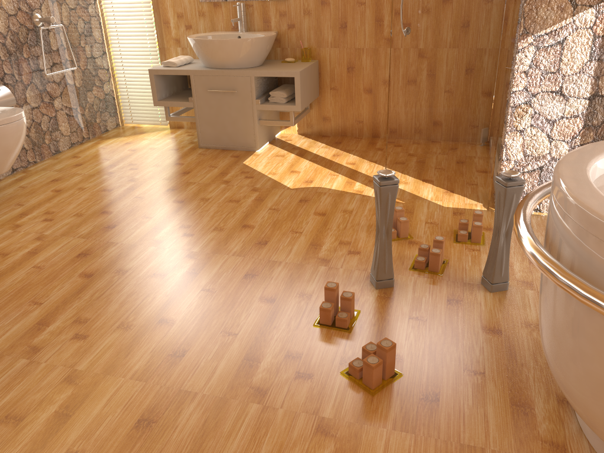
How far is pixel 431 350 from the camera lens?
5.73 feet

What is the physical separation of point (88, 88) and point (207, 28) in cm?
106

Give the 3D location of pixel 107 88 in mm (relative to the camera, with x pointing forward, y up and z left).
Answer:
(4331, 1145, 1614)

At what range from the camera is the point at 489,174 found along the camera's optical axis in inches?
111

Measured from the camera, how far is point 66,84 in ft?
12.7

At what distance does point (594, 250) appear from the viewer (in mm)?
1068

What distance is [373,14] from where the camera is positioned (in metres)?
3.65

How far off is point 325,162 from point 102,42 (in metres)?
2.17

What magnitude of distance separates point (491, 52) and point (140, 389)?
9.94 ft

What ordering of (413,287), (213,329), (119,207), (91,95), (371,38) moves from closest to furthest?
(213,329) → (413,287) → (119,207) → (371,38) → (91,95)

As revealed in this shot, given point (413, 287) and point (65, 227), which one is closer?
point (413, 287)

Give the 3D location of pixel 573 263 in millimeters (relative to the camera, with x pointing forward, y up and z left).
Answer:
(1142, -81, -592)

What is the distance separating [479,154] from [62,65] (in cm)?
305

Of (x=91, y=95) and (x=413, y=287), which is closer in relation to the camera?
(x=413, y=287)

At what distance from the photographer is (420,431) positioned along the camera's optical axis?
4.72 ft

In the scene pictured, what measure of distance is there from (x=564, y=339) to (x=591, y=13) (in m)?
1.68

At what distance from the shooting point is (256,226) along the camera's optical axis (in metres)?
2.65

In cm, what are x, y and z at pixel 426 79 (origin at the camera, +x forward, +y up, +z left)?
(321, 90, -76)

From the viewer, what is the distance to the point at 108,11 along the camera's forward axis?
4185 mm

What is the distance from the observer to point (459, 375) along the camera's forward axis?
64.3 inches

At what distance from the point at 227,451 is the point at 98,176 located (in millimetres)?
2503

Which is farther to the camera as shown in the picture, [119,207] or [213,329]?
[119,207]

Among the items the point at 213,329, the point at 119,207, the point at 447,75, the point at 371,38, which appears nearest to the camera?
the point at 213,329
